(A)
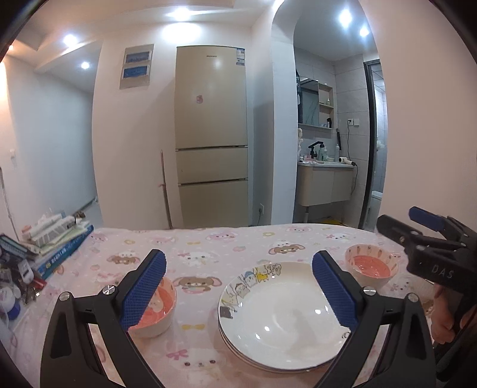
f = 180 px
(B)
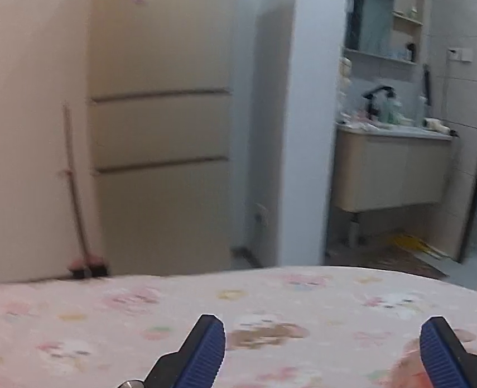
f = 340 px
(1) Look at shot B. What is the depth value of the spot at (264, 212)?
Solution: 167.4 centimeters
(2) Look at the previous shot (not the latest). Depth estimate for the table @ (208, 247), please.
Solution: 45.0 centimeters
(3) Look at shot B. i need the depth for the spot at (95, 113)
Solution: 108.2 centimeters
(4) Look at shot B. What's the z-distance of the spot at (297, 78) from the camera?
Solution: 132.4 centimeters
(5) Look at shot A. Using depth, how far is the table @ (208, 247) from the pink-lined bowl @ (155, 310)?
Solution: 23.2 centimeters
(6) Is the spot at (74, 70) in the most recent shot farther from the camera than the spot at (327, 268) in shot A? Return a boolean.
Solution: true
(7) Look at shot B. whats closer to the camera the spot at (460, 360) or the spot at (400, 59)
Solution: the spot at (460, 360)
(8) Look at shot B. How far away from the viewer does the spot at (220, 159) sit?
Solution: 126.1 centimeters
